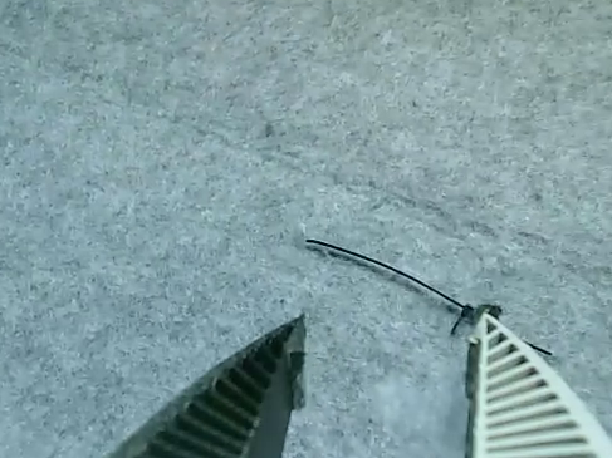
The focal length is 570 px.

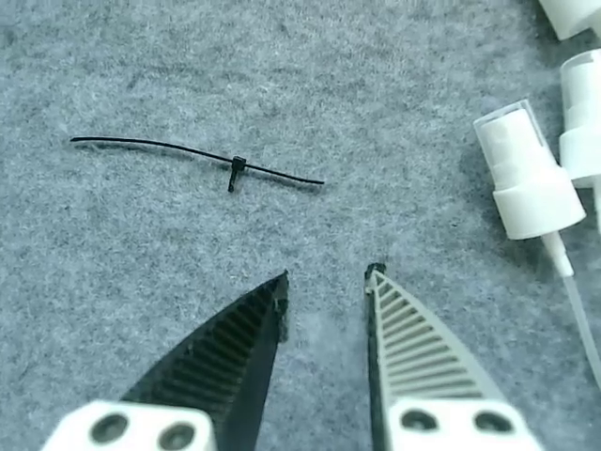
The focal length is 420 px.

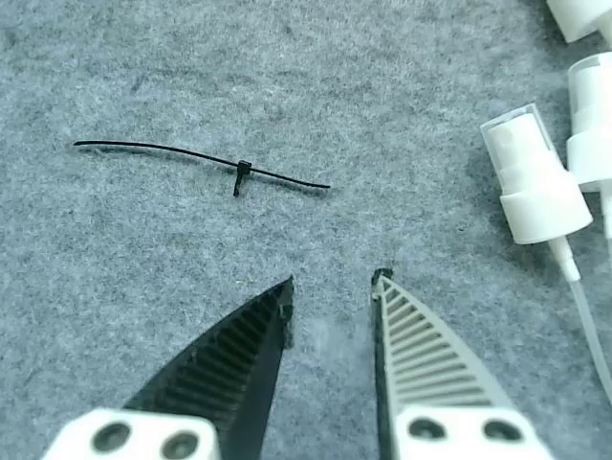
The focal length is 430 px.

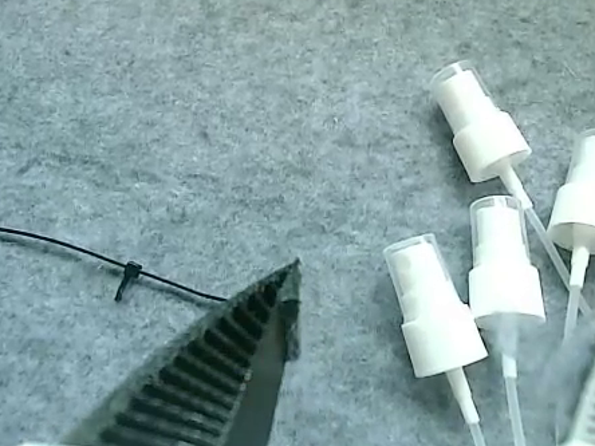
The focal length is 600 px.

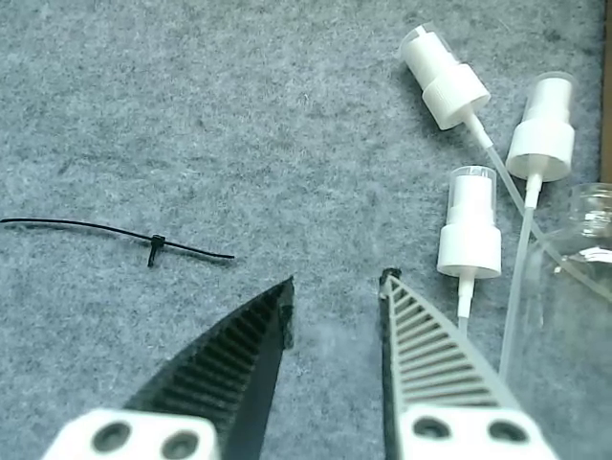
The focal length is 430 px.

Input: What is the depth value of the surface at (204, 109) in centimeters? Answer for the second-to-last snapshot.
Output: ~23.7 centimeters
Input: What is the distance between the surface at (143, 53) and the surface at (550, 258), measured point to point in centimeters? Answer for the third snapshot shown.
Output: ~17.8 centimeters
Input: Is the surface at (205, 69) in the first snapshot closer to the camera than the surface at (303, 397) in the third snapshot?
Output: no
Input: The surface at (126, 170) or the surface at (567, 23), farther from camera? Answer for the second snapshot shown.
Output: the surface at (126, 170)
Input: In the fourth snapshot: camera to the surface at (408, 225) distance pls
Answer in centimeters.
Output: ~21.5 centimeters
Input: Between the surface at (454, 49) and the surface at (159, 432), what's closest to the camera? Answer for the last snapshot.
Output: the surface at (159, 432)
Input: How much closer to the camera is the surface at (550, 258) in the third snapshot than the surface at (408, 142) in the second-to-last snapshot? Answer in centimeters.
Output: 8.0 centimeters
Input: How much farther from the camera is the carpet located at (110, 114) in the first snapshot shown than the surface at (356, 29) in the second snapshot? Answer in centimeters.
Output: 14.4 centimeters
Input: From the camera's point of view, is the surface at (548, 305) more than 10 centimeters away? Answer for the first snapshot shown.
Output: yes
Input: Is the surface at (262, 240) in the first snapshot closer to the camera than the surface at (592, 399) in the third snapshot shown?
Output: no
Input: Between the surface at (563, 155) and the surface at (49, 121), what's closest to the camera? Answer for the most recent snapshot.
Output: the surface at (563, 155)
